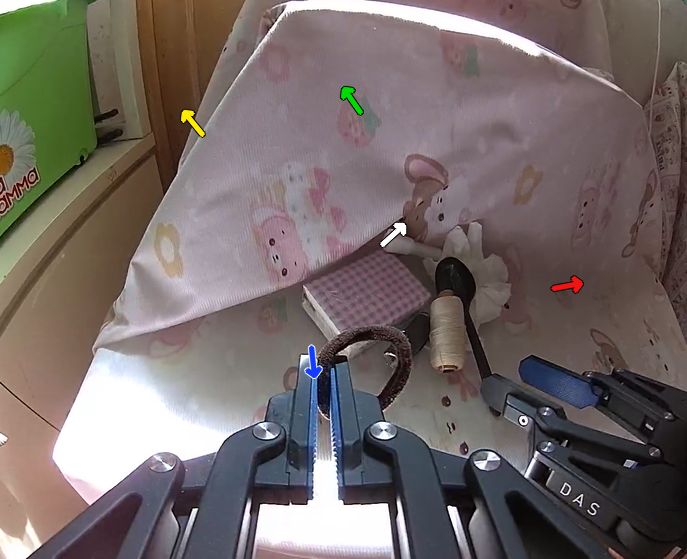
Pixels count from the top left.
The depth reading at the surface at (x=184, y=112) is 56 centimetres.
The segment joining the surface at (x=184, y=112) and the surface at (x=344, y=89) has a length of 55 centimetres.
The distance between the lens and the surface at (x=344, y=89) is 18 centimetres.
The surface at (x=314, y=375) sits 11 centimetres from the camera.
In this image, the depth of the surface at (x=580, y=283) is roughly 28 centimetres.
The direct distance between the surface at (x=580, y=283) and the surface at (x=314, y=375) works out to 31 centimetres.
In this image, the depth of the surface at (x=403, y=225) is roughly 25 centimetres.
